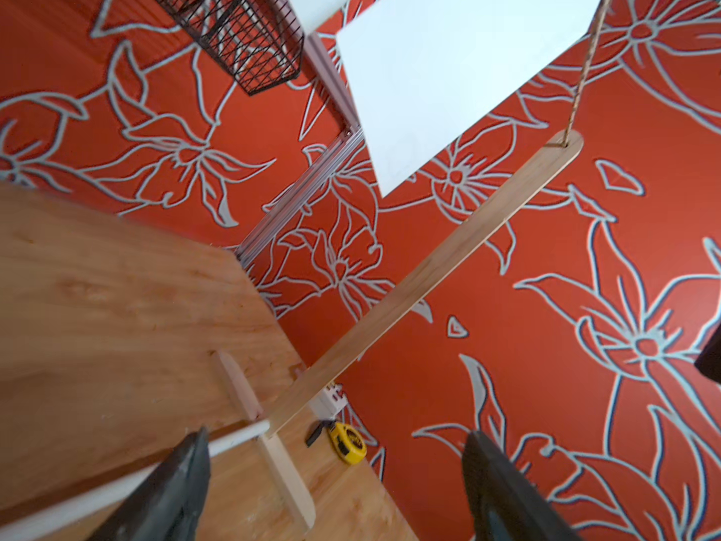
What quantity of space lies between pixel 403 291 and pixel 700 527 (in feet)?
1.82

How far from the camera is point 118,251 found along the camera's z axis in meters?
0.43

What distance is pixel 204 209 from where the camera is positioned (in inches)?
25.01

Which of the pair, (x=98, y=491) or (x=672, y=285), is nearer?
(x=98, y=491)

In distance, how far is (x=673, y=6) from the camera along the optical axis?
24.10 inches

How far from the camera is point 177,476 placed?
0.08 m

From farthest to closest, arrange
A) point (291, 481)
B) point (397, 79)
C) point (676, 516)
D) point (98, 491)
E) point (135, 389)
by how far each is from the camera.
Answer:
point (676, 516) > point (291, 481) > point (135, 389) > point (98, 491) > point (397, 79)

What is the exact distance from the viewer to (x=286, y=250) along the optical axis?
79.1cm

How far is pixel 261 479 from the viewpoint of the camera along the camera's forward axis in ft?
1.22

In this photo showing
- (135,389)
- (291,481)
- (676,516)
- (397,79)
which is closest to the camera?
(397,79)

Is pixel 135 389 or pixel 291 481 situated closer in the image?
pixel 135 389

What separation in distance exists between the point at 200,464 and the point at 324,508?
40.0cm

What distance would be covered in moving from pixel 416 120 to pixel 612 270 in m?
0.59

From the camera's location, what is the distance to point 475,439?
3.72 inches

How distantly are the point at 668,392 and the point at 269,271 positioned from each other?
29.40 inches

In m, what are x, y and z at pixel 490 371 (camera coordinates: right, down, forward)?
(0.231, 0.167, 0.627)

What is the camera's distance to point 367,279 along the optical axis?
0.72 meters

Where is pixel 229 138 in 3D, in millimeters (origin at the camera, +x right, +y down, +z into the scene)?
(-231, -217, 567)

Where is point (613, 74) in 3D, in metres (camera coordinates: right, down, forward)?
(0.454, -0.333, 0.626)

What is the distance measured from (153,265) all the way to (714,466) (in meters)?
0.85

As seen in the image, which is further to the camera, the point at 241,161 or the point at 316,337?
the point at 316,337

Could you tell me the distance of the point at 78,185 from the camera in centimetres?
44.4

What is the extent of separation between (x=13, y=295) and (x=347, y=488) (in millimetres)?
445
